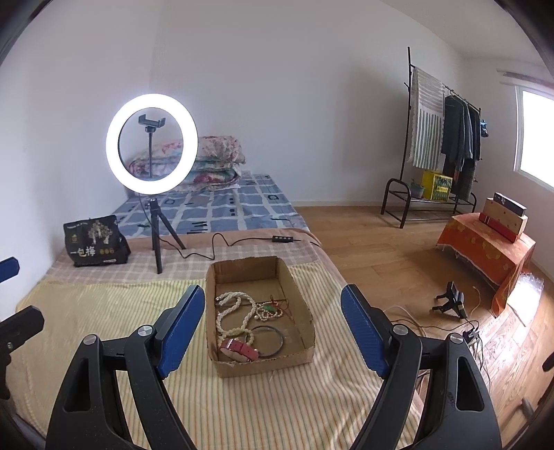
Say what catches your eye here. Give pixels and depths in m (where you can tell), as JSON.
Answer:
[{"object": "cardboard box", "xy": [260, 313], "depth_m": 0.407}, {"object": "white bead necklace", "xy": [230, 310]}, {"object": "striped bed cover", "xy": [104, 312], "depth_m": 0.351}, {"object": "dark bangle", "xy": [268, 341]}, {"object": "pink watch", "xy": [239, 349], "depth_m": 0.276}, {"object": "ring light", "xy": [151, 144]}]

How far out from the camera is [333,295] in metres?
0.457

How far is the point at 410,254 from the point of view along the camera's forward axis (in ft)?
3.988

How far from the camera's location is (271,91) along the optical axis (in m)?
1.431

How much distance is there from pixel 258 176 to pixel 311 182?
495 mm

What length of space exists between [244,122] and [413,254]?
1589 millimetres

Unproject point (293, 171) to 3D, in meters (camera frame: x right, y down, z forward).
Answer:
(0.177, -0.501, 1.769)

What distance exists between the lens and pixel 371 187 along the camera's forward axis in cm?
195.4

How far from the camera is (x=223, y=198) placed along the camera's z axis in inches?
43.69

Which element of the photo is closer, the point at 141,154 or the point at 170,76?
the point at 141,154

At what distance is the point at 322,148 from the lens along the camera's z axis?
1707mm

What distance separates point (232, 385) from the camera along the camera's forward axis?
0.266m

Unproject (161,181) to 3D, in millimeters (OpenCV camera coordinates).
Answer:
(-277, -122, 470)

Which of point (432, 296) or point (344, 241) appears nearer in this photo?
point (432, 296)

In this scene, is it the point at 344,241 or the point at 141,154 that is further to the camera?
the point at 344,241

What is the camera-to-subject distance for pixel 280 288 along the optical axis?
0.472 metres

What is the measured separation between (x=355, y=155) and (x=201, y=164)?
1.370 metres

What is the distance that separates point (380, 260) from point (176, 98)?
186.7cm
